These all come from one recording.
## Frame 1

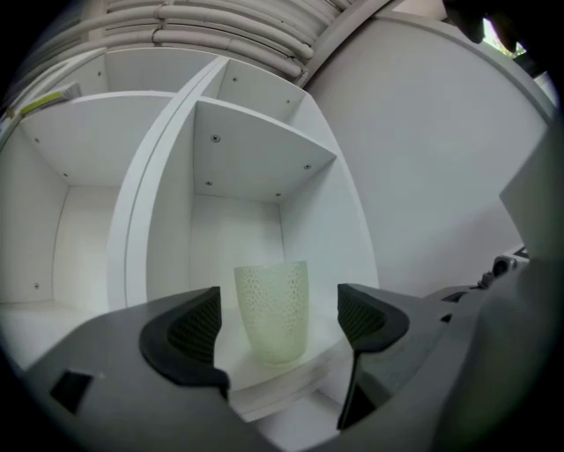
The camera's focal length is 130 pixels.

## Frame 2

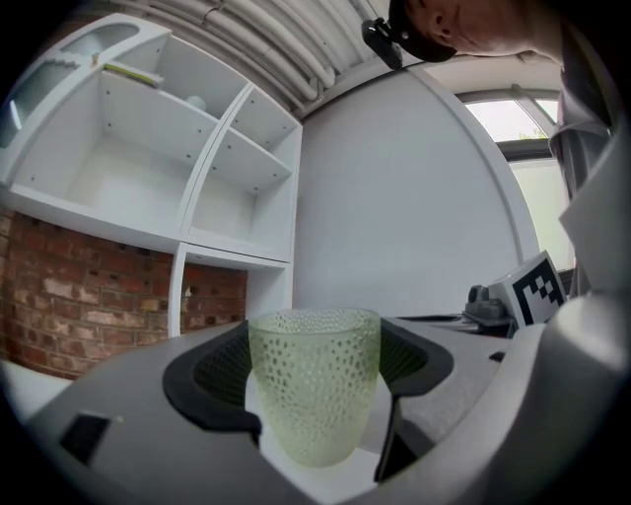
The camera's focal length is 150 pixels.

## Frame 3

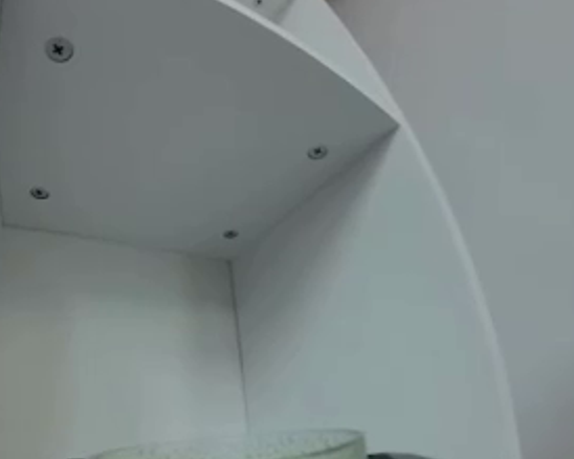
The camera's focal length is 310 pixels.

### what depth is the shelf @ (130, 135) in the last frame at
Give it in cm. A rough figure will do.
~20 centimetres

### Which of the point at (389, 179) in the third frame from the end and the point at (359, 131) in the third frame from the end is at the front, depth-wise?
the point at (389, 179) in the third frame from the end

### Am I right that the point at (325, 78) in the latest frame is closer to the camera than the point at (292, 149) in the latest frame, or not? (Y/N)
Y

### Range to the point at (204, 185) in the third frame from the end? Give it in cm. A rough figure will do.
~27 centimetres

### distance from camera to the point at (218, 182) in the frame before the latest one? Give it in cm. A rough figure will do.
~48 centimetres

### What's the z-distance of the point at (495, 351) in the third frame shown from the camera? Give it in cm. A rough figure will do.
~16 centimetres

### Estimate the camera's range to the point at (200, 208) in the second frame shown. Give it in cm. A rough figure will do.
~43 centimetres

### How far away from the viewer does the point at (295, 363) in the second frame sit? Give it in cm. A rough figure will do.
~7 centimetres

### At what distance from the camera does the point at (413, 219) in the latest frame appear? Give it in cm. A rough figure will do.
~21 centimetres

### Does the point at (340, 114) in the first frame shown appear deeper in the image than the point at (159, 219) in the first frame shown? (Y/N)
Y

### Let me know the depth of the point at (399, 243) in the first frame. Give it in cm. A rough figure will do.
~37 centimetres

